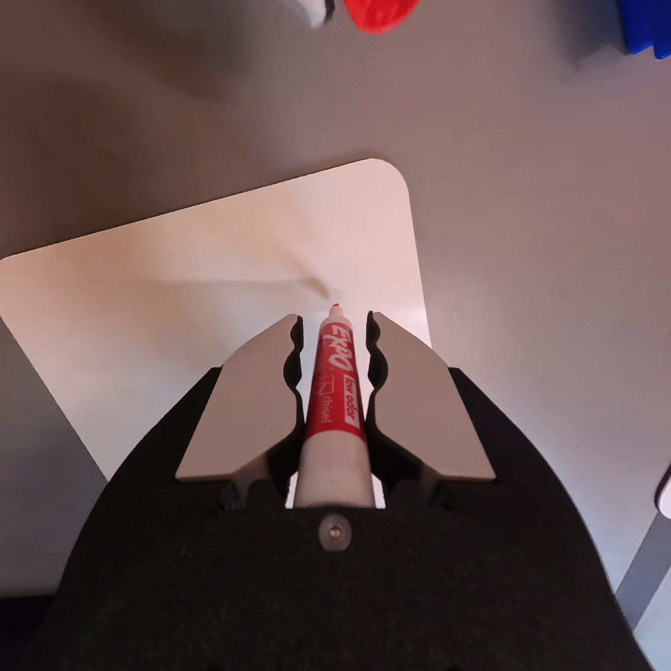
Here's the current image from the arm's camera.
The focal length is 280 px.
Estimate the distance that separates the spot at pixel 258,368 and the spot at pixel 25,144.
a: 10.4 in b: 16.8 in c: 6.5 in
c
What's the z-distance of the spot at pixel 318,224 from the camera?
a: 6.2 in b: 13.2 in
a
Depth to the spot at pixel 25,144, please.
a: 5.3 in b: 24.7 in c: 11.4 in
a
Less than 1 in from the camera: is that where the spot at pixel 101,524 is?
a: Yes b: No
b
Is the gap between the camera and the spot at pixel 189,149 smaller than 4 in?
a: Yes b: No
b
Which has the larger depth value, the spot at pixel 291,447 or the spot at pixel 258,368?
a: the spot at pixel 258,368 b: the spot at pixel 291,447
a
